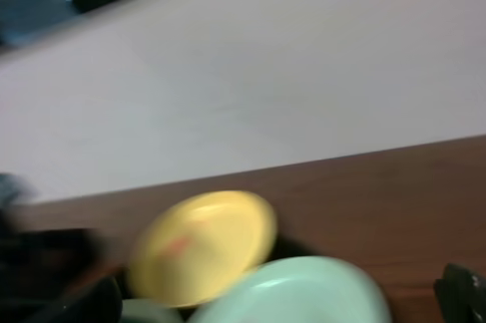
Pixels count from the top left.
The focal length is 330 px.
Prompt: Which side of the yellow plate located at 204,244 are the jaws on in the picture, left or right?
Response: right

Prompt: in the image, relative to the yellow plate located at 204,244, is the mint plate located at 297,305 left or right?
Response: right

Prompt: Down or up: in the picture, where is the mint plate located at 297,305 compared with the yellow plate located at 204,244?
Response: down

